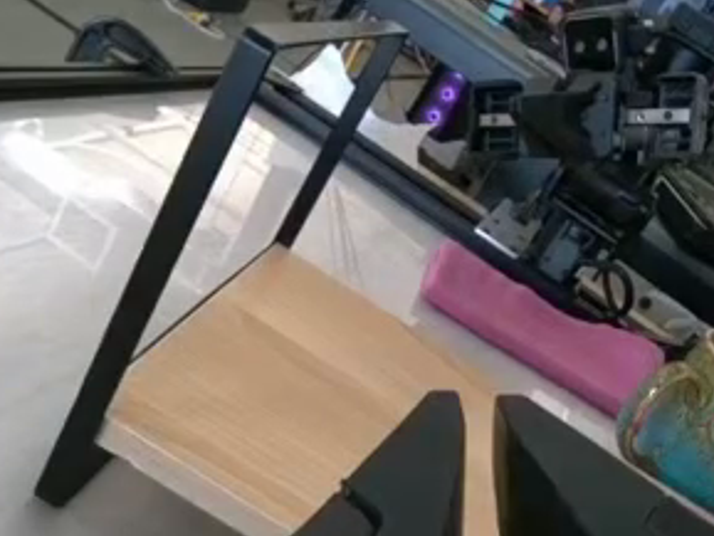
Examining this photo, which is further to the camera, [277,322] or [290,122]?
[290,122]

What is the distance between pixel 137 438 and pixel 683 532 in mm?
226

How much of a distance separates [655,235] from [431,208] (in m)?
0.329

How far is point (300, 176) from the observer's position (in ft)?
2.021

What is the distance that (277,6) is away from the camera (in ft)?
12.557

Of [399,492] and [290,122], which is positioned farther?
[290,122]

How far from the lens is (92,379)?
0.261m

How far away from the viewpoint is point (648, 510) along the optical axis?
0.069m

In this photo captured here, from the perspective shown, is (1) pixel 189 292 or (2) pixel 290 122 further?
(2) pixel 290 122

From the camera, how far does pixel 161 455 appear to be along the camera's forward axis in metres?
0.265

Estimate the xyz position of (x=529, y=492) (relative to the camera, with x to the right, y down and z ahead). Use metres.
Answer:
(0.018, 0.023, 0.081)

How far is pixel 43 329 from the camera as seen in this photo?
35.4 centimetres

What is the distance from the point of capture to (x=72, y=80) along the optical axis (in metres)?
0.555

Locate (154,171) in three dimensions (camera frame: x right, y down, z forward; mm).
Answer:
(-127, -60, 514)

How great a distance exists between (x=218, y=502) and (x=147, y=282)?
7.7 centimetres

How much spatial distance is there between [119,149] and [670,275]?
0.602m

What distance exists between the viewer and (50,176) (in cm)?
45.2

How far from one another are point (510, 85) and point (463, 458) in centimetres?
58.0

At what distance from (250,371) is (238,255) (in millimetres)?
170

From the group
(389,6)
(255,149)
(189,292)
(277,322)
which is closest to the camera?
(277,322)

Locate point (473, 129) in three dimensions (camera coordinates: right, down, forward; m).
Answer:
(0.094, -0.111, 0.645)

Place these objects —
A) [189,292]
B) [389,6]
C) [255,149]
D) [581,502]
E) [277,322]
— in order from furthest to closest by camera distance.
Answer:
[389,6]
[255,149]
[189,292]
[277,322]
[581,502]

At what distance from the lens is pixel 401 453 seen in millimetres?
84
